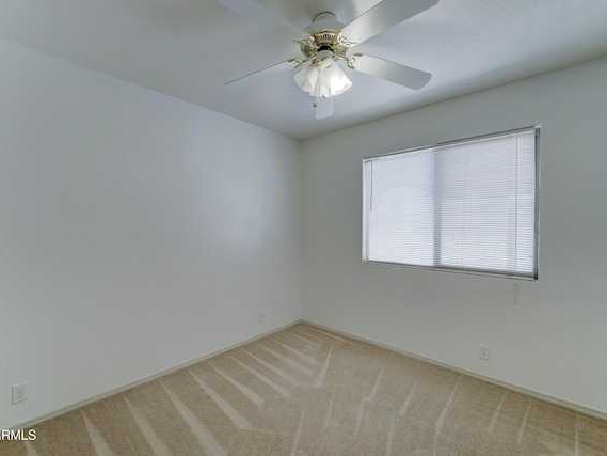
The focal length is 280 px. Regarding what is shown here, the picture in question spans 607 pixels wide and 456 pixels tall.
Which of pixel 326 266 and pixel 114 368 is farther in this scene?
pixel 326 266

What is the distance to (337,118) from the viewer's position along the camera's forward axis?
9.88ft

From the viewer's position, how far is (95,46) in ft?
5.90

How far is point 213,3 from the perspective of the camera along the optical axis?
1.43 metres

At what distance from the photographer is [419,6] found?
1099mm

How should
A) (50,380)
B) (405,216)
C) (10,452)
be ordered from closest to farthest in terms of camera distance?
(10,452) < (50,380) < (405,216)

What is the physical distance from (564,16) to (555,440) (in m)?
2.50

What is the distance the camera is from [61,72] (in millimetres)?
1951

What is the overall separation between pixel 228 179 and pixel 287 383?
6.79 ft

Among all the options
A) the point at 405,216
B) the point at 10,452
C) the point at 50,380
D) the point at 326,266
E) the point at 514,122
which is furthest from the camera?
the point at 326,266

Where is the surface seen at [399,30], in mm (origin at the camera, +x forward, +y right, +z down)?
(1653, 569, -1171)

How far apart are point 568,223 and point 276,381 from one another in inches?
102

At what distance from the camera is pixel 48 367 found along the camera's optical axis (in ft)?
6.27

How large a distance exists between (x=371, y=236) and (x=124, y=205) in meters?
2.46

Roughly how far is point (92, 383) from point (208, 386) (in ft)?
2.80

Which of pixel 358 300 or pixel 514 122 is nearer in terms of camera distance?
pixel 514 122

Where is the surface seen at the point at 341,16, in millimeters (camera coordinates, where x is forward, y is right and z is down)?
(1545, 213, -1173)

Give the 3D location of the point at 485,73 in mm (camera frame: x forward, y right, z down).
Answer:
(2129, 1389, -1178)

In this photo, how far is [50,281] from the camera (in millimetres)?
1926

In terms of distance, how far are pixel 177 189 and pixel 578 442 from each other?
11.3 ft

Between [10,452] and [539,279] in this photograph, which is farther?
[539,279]

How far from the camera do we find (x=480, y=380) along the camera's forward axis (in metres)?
2.41

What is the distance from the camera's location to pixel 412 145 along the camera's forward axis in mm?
2835
